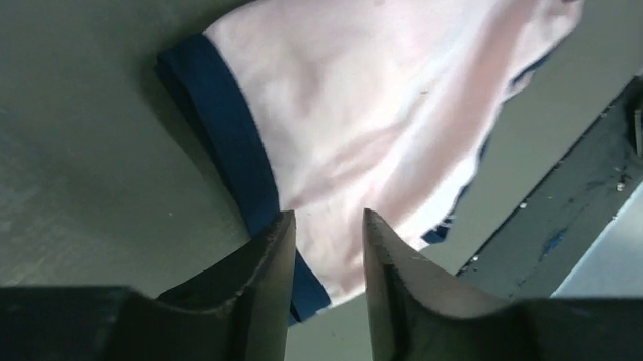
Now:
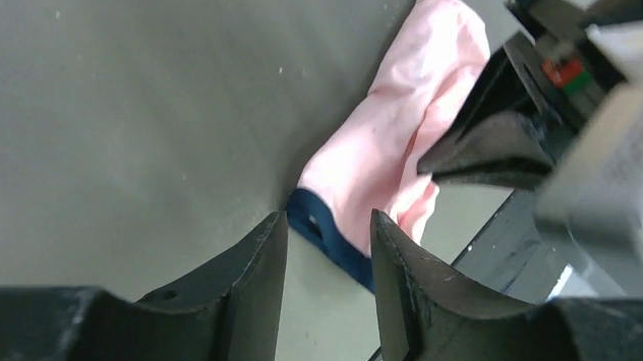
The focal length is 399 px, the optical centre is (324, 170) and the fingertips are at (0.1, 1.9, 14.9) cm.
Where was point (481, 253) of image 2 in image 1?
[535, 208]
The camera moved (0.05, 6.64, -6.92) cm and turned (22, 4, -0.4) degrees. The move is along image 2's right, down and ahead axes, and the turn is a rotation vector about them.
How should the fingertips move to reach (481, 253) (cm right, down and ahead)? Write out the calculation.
Match in image 1: (535, 208)
Lens distortion: small
Corrected for the turn = (535, 208) rotated by (-22, -4, 0.4) degrees = (522, 374)
Shift in y = 374 - 253 = 121 px
Pixels from centre = 374 - 170 = 204 px
Depth = (focal length * move down - pixels from centre * move ahead) / shift = (399 * 6.64 - 204 * (-6.92)) / 121 = (2649.36 - (-1411.68)) / 121 = 4061.04 / 121 = 33.6 cm
Right of the camera = (x - centre x) * depth / focal length = (481 - 324) * 33.6 / 399 = 13.2 cm
Down from the camera = (y - centre y) * depth / focal length = (253 - 170) * 33.6 / 399 = 7.0 cm
From the fingertips = (right, down, depth) - fingertips = (13.2, 7.0, 33.6) - (0.1, 1.9, 14.9) = (13.1, 5.1, 18.7) cm
Would closing now pinch that exact spot? no
